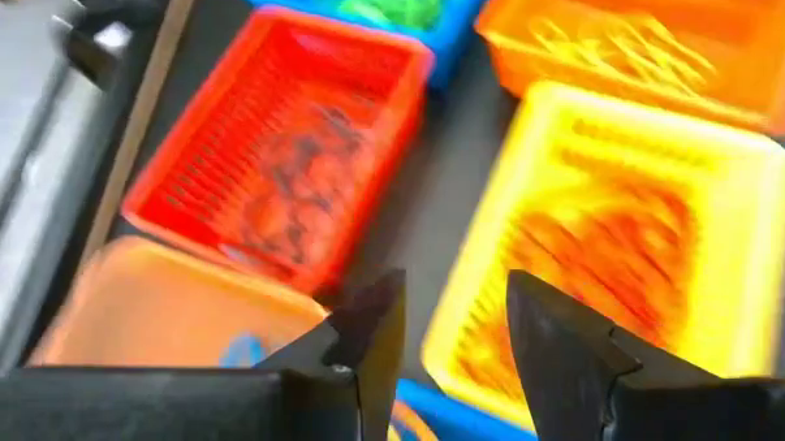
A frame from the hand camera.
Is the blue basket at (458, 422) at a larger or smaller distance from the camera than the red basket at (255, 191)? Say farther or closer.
closer
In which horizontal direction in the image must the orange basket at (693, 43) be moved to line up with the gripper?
left
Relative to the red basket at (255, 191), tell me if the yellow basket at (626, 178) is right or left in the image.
right
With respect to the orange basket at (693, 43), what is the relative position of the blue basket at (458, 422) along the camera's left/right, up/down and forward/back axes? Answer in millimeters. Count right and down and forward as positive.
-164, 191, -112
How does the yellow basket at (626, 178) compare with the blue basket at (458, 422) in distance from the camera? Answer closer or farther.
farther
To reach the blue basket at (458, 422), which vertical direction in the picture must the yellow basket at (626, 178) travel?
down
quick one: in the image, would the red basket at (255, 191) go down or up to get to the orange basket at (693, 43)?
up
